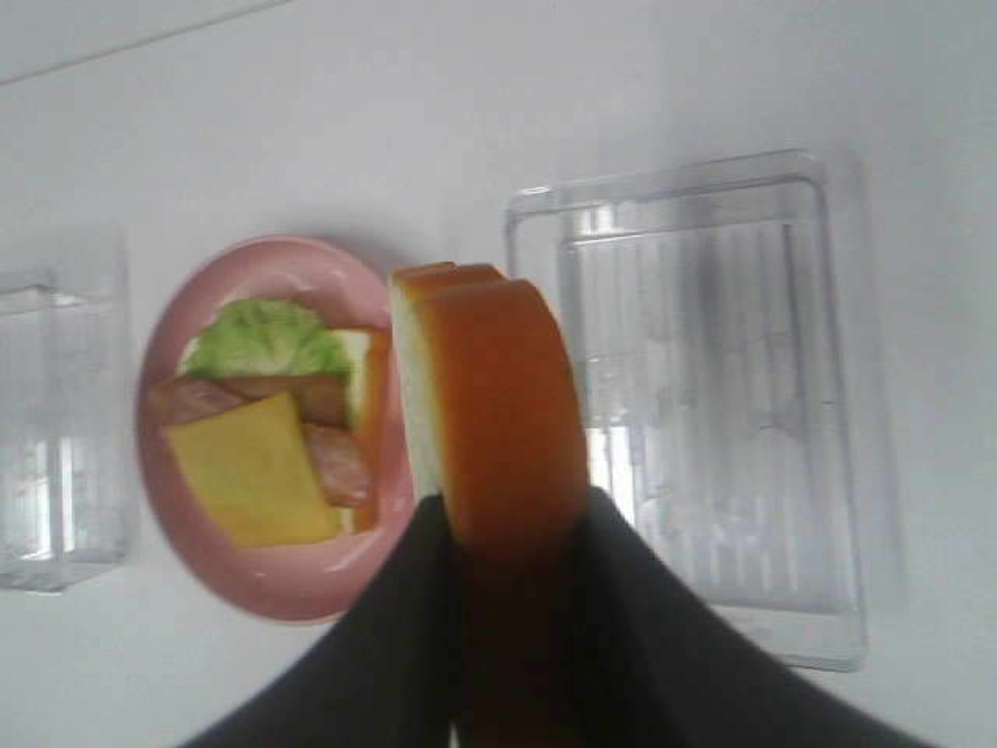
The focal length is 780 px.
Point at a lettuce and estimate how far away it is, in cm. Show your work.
Pixel: (257, 335)
Edges: (266, 299), (266, 374)
Size in pixels = 374 − 299 = 75 px
True size ≈ 4.1 cm
Distance = focal length × true size / size in pixels = 780 × 4.1 / 75 = 42.6 cm
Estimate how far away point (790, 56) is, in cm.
34.8
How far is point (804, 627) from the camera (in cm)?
33.7
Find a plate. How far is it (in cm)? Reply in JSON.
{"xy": [282, 583], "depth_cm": 43.6}
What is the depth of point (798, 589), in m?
0.34
